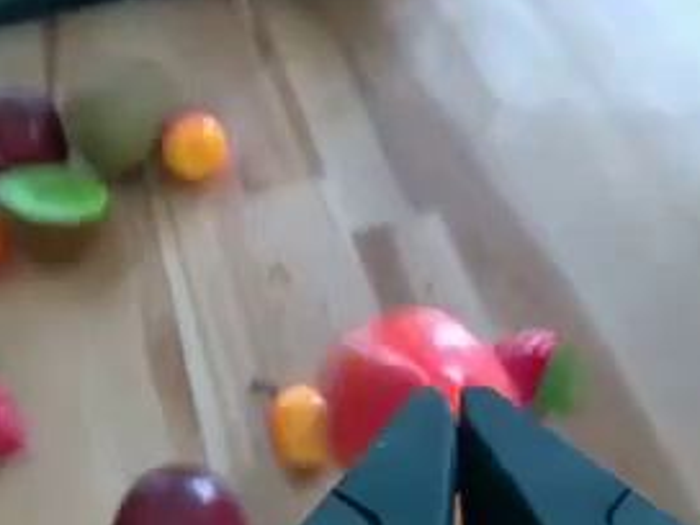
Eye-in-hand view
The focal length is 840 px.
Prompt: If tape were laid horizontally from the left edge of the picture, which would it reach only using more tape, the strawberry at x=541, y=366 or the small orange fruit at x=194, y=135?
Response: The strawberry.

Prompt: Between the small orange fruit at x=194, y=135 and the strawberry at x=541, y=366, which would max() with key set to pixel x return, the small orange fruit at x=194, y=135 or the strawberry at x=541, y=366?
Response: The strawberry.

